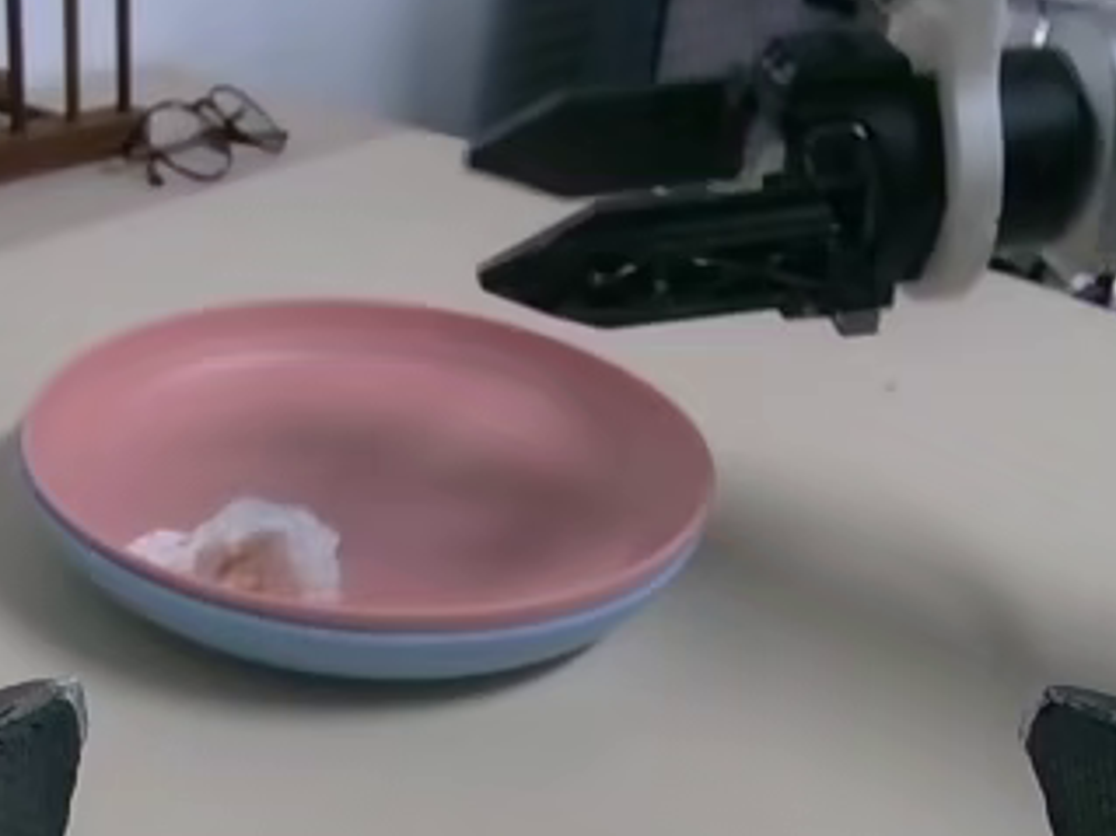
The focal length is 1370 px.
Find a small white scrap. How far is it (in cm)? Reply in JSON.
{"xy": [274, 550], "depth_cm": 36.7}
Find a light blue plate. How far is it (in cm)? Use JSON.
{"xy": [351, 655], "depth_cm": 31.4}
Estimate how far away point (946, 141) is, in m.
0.304
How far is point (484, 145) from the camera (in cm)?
36.7
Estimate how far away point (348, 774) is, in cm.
30.5
